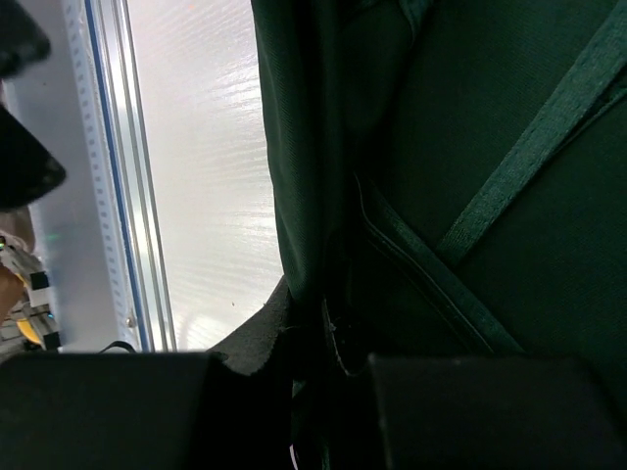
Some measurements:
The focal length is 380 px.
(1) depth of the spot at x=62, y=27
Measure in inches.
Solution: About 13.7 inches.
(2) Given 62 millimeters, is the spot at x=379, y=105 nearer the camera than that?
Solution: no
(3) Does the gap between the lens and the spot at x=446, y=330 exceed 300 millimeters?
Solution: no
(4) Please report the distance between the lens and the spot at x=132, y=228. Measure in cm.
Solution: Around 31.1 centimeters.
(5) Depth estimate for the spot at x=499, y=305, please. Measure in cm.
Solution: Estimated at 10.6 centimeters.
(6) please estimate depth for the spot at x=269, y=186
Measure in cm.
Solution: Roughly 17.3 centimeters.
